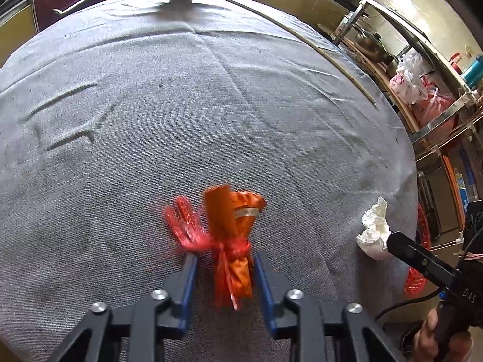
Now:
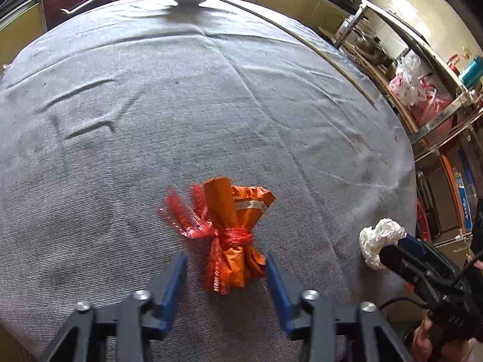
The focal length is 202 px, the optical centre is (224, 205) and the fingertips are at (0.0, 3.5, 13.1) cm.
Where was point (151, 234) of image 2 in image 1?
[129, 254]
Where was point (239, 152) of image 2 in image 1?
[224, 161]
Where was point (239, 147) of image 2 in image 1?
[225, 156]
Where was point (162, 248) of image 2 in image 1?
[140, 268]
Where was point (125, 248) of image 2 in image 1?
[104, 267]
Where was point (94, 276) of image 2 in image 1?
[76, 294]
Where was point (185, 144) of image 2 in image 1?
[166, 154]
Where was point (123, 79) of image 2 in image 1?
[106, 84]
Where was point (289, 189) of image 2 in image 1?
[279, 201]
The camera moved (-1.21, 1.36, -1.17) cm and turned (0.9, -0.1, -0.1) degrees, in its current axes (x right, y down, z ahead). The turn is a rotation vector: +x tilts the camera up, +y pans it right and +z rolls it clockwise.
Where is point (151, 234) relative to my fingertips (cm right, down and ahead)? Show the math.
Same point in image 1: (129, 254)
Lens distortion: too large to triangulate
Depth ≈ 13.1 cm
Right of the camera ≈ -5.0 cm
Down from the camera ≈ 2.0 cm
Offset = (right, down, depth) − fingertips = (-5.0, 2.0, 13.1) − (0.0, 3.5, 13.1) = (-5.0, -1.5, 0.0) cm
Would the fingertips close on that exact spot? maybe
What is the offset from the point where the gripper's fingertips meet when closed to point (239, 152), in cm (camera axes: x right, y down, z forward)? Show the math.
Same point in image 1: (224, 161)
Lens distortion: small
Corrected for the turn = (224, 161) rotated by (-0.9, 0.1, 0.1) degrees = (224, 164)
Disparity in x = 224 − 239 = -15 px
Pixels from centre = 224 − 224 = 0 px
Depth = (focal length × move right − pixels from centre × move ahead) / disparity = (202 × (-1.21) − 0 × (-1.17)) / (-15) = (-244.42 − 0) / (-15) = -244.42 / (-15) = 16.3 cm
Right of the camera = (x − centre x) × depth / focal length = (239 − 224) × 16.3 / 202 = 1.2 cm
Down from the camera = (y − centre y) × depth / focal length = (152 − 205) × 16.3 / 202 = -4.3 cm
Offset = (right, down, depth) − fingertips = (1.2, -4.3, 16.3) − (0.0, 3.5, 13.1) = (1.2, -7.8, 3.2) cm
Would the fingertips close on that exact spot? no
